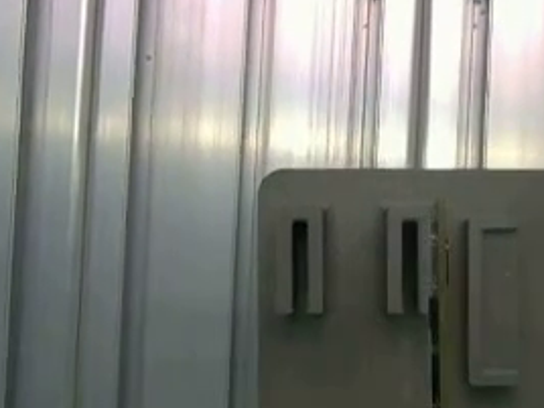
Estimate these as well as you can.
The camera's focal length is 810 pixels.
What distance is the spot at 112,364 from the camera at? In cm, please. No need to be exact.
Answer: 30
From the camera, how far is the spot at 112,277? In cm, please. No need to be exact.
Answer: 30
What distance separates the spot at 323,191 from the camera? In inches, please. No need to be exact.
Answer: 11
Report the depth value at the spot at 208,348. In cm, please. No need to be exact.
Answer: 29
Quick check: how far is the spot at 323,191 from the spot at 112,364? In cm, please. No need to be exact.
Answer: 10
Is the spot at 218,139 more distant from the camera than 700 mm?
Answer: no
